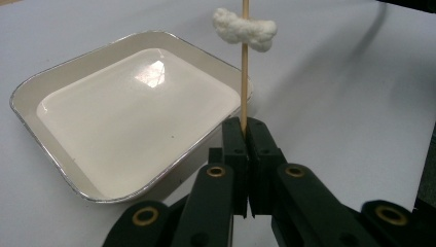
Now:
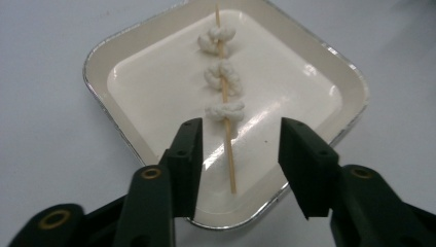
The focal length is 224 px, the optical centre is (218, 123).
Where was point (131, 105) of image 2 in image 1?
[56, 123]
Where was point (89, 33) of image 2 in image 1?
[29, 75]
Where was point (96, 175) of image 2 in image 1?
[11, 183]
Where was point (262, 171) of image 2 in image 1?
[168, 160]
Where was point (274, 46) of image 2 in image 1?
[187, 69]
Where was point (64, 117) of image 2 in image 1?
out of view
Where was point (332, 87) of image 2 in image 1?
[233, 92]
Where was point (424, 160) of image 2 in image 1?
[310, 135]
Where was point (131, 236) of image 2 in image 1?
on the gripper
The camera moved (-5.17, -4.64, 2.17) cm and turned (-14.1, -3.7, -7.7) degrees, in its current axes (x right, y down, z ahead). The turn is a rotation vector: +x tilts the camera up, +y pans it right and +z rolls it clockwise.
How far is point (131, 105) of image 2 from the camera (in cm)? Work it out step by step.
In image 1: (56, 123)
Lens distortion: small
Without the rotation = (56, 123) rotated by (14.1, 3.7, 7.7) degrees = (76, 47)
Shift in y = 47 - 105 = -58 px
Pixels from centre = 47 - 123 = -76 px
Depth = (focal length × move down - pixels from centre × move ahead) / shift = (224 × (-4.64) - (-76) × 2.17) / (-58) = (-1039.36 - (-164.92)) / (-58) = -874.44 / (-58) = 15.1 cm
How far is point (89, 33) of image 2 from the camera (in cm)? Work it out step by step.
In image 1: (29, 75)
Lens distortion: small
Without the rotation = (29, 75) rotated by (14.1, 3.7, 7.7) degrees = (47, -9)
Shift in x = 47 - 89 = -42 px
Pixels from centre = 47 - 218 = -171 px
Depth = (focal length × move right - pixels from centre × move ahead) / shift = (224 × (-5.17) - (-171) × 2.17) / (-42) = (-1158.08 - (-371.07)) / (-42) = -787.01 / (-42) = 18.7 cm
